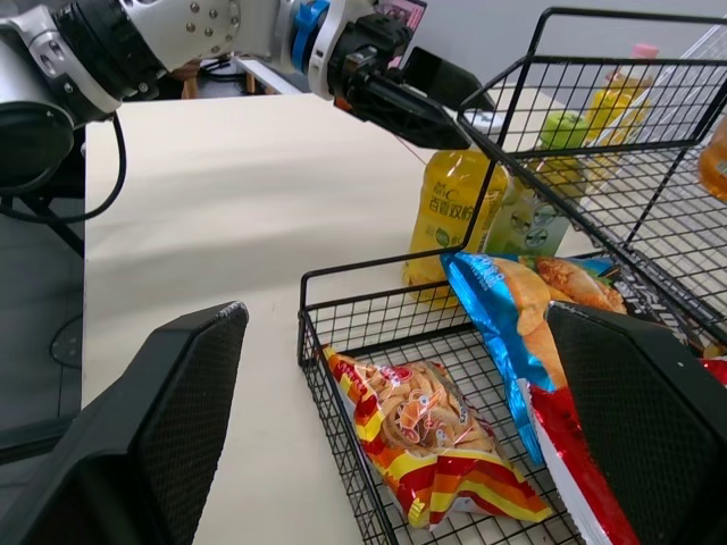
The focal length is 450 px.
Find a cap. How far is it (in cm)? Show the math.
Pixel: (563, 130)
Edge pixels: (541, 130), (587, 130)
Size in the image = 587 − 541 = 46 px
Actual size ≈ 3.4 cm
Distance = focal length × actual size ÷ size in the image = 450 × 3.4 ÷ 46 = 33.3 cm
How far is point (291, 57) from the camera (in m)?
0.305
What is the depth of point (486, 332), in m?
0.281
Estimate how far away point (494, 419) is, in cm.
31.2
